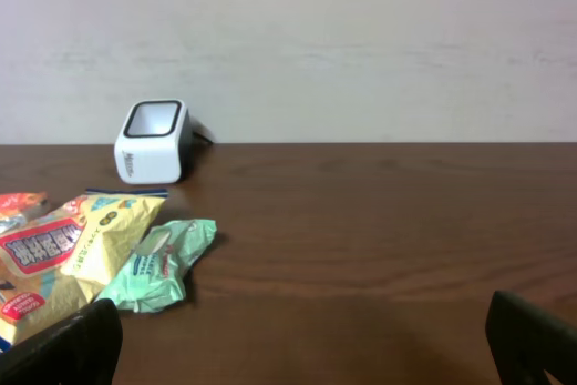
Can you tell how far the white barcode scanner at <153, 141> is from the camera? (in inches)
19.0
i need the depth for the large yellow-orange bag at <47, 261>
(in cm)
32.5
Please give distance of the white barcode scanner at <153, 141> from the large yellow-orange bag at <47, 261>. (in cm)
20.9
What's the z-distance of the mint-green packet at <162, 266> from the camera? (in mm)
306
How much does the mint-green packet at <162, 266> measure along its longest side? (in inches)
4.2
